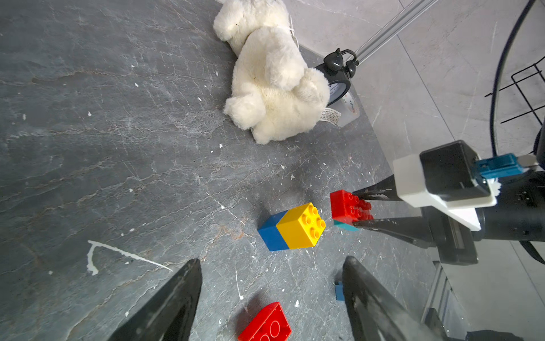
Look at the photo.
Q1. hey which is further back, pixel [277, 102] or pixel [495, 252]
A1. Pixel [495, 252] is further.

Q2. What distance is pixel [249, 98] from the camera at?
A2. Depth: 9.9 inches.

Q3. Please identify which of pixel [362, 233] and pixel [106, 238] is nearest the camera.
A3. Pixel [106, 238] is closer.

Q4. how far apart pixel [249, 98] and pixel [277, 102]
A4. Around 2.0 inches.

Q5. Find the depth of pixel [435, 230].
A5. Close to 6.9 inches.

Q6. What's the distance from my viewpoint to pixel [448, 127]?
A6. Estimated at 23.4 inches.

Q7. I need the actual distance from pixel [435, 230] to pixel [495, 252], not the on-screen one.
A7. Just about 25.1 inches.

